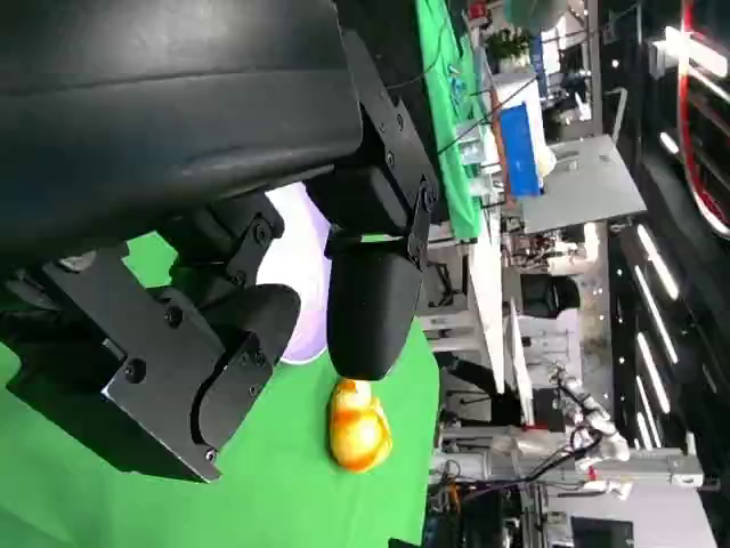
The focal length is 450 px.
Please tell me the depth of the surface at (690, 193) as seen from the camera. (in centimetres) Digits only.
553.0
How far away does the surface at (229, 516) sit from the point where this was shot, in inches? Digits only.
12.6
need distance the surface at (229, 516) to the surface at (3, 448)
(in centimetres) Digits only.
16.8
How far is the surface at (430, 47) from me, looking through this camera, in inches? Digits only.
37.6
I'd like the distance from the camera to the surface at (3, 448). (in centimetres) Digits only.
19.6
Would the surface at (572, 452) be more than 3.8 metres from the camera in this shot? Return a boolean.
False
